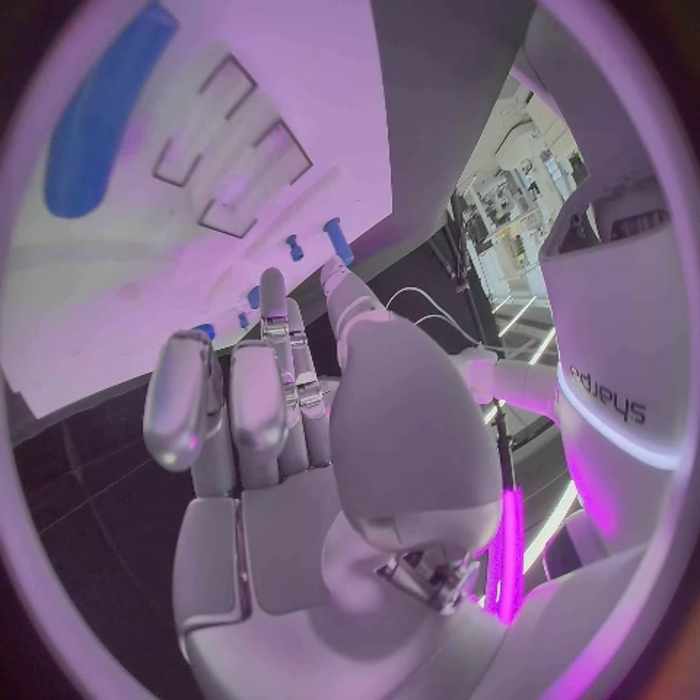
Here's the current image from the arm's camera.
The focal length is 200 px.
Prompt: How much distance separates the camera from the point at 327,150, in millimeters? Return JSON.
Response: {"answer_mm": 119}

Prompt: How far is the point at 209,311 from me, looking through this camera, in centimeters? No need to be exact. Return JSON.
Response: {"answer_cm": 22}

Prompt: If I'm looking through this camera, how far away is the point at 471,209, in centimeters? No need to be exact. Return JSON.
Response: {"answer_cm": 237}

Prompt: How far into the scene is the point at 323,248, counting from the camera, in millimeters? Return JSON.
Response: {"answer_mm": 263}

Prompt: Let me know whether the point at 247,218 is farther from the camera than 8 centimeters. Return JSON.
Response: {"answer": true}

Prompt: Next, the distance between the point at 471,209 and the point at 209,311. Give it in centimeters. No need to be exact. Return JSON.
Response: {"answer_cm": 349}

